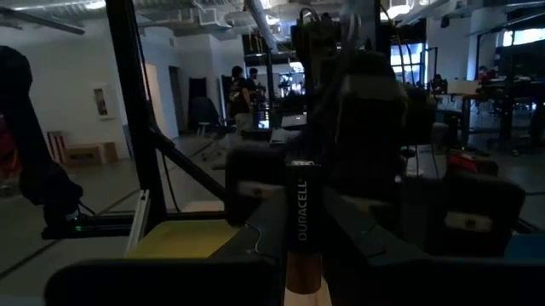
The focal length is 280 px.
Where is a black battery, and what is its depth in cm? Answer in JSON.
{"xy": [303, 181], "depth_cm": 9.7}
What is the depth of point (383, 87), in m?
0.187
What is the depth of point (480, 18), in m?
4.776
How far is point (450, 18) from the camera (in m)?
4.917
